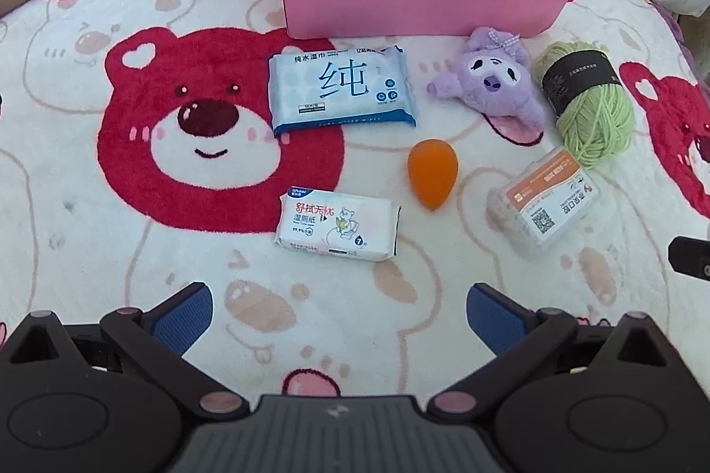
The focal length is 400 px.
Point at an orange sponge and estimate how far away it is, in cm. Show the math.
Pixel: (434, 166)
Edge pixels: (432, 139), (432, 210)
Size in the image = 210 − 139 = 71 px
True size ≈ 5.5 cm
Depth = focal length × true size / size in the image = 400 × 5.5 / 71 = 31.0 cm
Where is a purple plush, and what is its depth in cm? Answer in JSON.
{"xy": [490, 77], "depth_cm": 32.3}
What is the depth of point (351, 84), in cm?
33.2
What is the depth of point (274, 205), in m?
0.305
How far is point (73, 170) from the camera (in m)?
0.310
